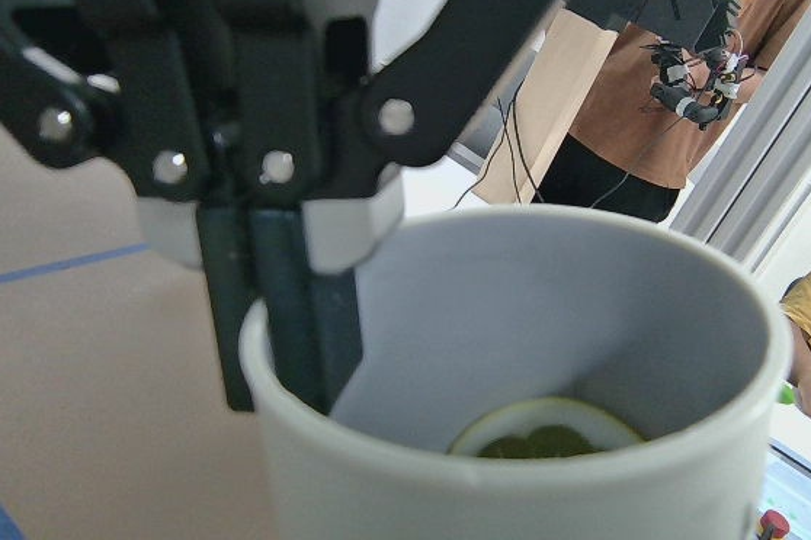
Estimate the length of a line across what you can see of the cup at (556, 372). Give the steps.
Physical size ≈ 8.5 cm
Edge pixels: (246, 372), (785, 372)
Size in pixels = 785 - 246 = 539 px
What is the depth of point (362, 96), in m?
0.095
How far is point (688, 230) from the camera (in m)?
0.530
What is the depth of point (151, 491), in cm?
41.4
